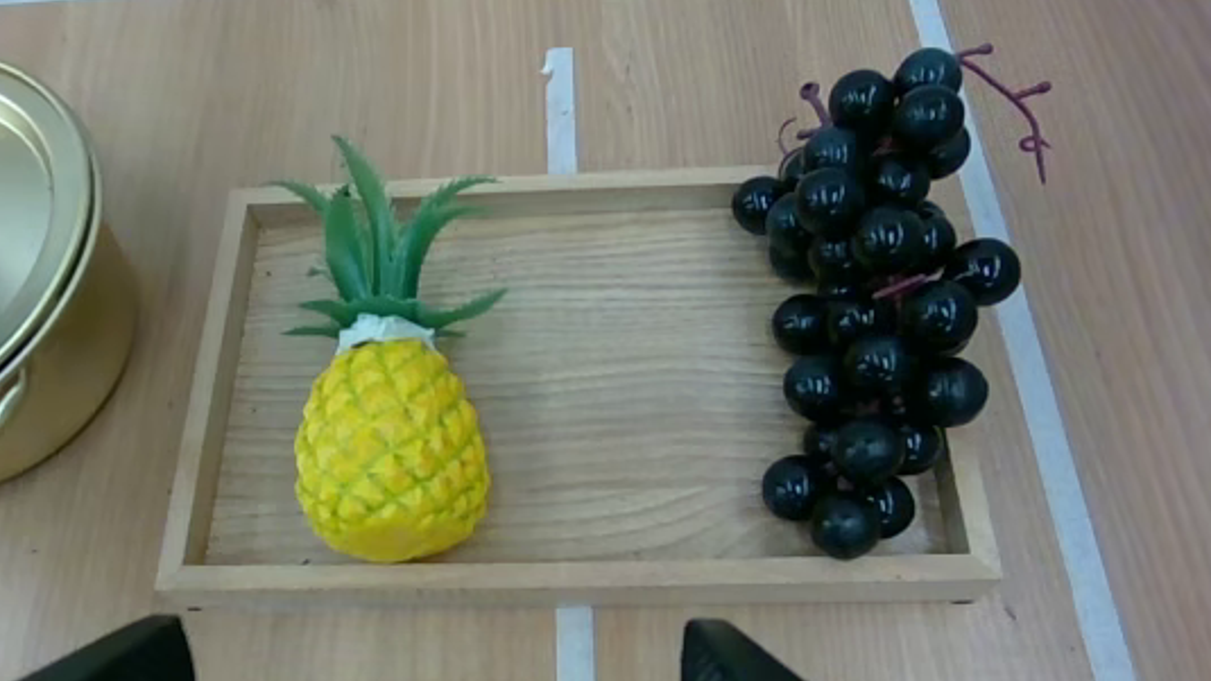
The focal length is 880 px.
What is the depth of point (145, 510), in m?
0.318
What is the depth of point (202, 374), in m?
0.312
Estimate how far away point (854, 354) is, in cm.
26.5
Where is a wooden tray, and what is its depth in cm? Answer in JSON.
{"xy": [623, 374], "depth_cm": 31.6}
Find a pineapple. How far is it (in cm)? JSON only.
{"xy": [390, 444], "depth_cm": 24.8}
